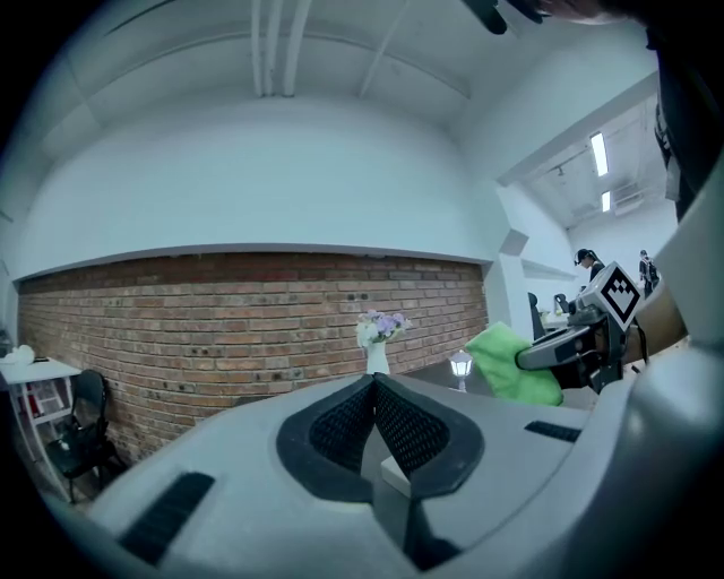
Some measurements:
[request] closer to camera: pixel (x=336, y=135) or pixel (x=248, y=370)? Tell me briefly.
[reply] The closer one is pixel (x=248, y=370).
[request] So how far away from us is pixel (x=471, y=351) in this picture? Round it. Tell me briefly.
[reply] Depth: 0.22 m.
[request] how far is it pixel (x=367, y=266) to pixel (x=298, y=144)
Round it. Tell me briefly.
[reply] About 0.84 m.
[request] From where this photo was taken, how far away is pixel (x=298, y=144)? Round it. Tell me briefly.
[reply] 0.78 m, roughly.
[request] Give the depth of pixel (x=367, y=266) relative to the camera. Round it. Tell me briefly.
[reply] 0.94 m.
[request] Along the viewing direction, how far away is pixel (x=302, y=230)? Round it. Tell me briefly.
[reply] 0.71 m or so.
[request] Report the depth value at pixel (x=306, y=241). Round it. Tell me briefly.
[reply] Roughly 0.71 m.
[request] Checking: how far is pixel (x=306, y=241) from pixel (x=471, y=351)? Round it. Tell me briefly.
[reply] approx 0.71 m
